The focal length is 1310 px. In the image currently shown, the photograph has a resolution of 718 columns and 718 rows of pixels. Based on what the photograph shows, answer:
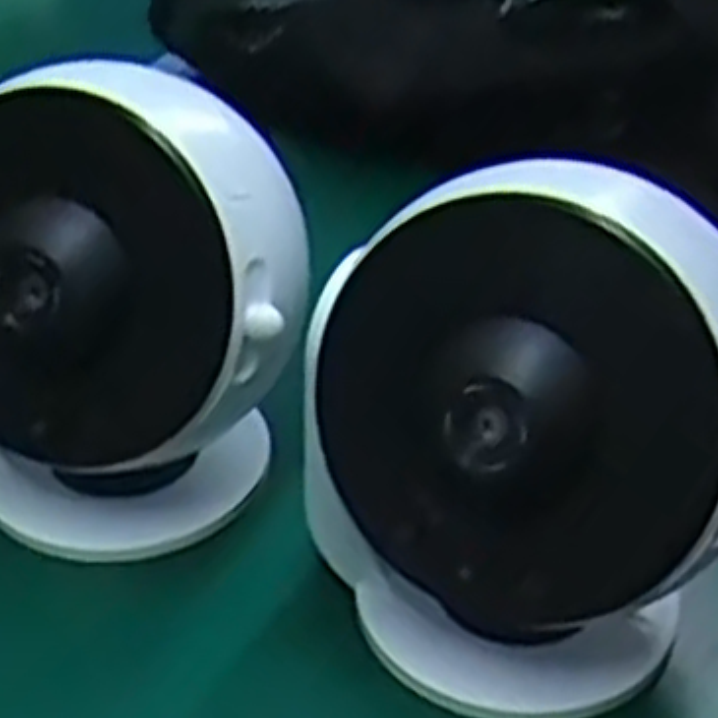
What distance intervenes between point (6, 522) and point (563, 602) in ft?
0.549

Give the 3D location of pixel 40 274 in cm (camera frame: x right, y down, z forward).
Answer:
(-7.8, -2.1, 32.5)

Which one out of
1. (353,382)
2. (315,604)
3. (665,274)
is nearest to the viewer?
(665,274)

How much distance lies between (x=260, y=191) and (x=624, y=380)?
11.0 centimetres

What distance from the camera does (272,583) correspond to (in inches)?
14.17

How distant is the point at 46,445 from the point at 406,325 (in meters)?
0.111

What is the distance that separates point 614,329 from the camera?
275 mm

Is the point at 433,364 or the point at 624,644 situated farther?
the point at 624,644

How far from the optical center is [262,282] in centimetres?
32.8

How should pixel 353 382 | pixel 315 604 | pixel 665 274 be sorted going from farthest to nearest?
pixel 315 604 > pixel 353 382 > pixel 665 274

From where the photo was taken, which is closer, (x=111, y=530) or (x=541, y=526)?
(x=541, y=526)

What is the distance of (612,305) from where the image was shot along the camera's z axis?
0.275 m

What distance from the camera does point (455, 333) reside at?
0.292m

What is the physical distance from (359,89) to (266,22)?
0.182 feet

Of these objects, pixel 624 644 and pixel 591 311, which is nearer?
pixel 591 311

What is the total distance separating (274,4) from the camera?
598 mm

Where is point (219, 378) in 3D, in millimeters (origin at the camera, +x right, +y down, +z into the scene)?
(-35, 5, 333)

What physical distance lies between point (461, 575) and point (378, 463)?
32 millimetres

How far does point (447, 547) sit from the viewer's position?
0.993ft

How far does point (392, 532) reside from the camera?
12.19 inches

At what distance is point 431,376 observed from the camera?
0.969ft

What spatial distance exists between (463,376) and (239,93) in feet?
1.130

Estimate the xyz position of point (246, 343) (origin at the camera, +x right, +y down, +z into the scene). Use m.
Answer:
(-0.028, -0.004, 0.329)
